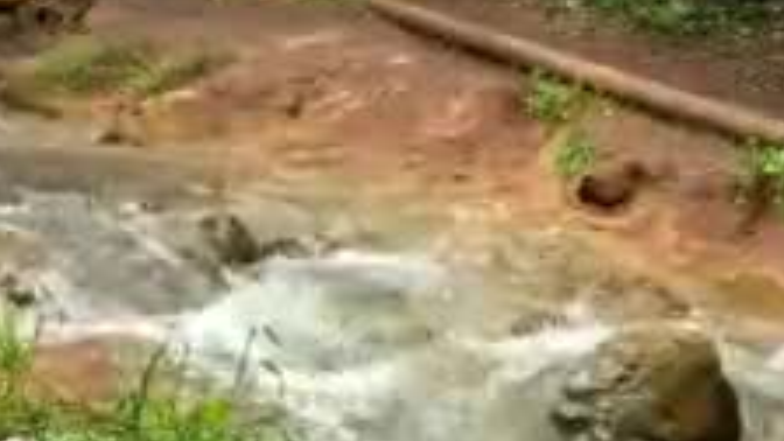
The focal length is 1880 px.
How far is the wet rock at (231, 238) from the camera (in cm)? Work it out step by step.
Edge pixels: (207, 213), (250, 264)
Physical size ≈ 31.2 cm
Size in pixels = √((250 - 207)² + (264 - 213)²) = 67 px
Distance from the camera = focal length × physical size / size in pixels = 1880 × 31.2 / 67 = 875.5 cm
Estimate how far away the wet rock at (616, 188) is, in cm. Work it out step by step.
Edge pixels: (573, 197), (650, 172)
Physical size ≈ 39.5 cm
Size in pixels = √((650 - 573)² + (197 - 172)²) = 81 px
Distance from the camera = focal length × physical size / size in pixels = 1880 × 39.5 / 81 = 916.8 cm
